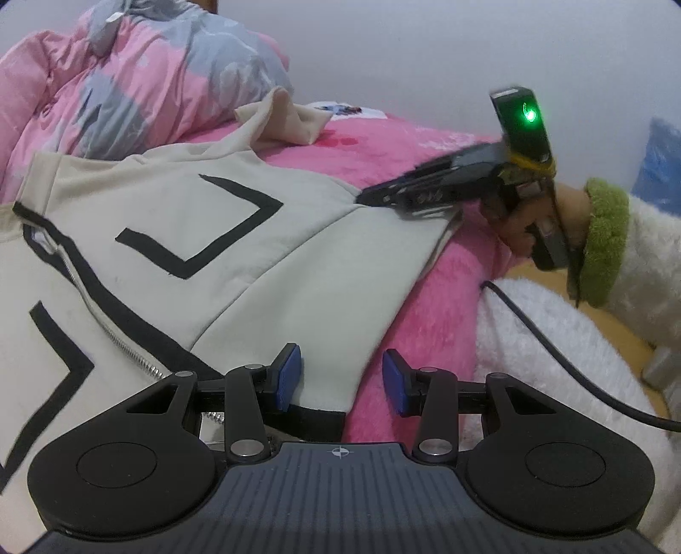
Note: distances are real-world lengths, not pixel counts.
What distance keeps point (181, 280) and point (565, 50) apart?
146.6cm

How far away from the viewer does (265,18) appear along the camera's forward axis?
4.189 feet

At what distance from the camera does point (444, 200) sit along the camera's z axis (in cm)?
22.5

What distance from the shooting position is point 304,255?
208mm

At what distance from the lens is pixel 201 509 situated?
0.042m

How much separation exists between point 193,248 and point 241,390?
0.165 m

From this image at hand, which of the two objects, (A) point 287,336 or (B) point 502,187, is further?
(B) point 502,187

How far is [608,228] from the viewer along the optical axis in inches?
7.48

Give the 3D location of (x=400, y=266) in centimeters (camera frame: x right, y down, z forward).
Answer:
(3.9, -0.9, 20.5)

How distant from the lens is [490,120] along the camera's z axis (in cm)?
110.9

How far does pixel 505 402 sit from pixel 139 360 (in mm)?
167

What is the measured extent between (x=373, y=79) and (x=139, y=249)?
4.579 feet

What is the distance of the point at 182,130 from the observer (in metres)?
0.490

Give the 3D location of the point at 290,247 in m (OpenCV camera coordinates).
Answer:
(-0.035, -0.023, 0.217)

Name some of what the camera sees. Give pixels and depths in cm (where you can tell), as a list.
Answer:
- zipper [123, 345]: 14.8 cm
- black cable [548, 344]
- crumpled quilt [141, 81]: 38.6 cm
- beige jacket [204, 264]: 20.4 cm

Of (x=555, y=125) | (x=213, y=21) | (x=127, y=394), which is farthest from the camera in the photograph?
(x=555, y=125)

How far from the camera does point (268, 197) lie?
0.276 metres

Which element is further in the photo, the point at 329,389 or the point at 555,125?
the point at 555,125
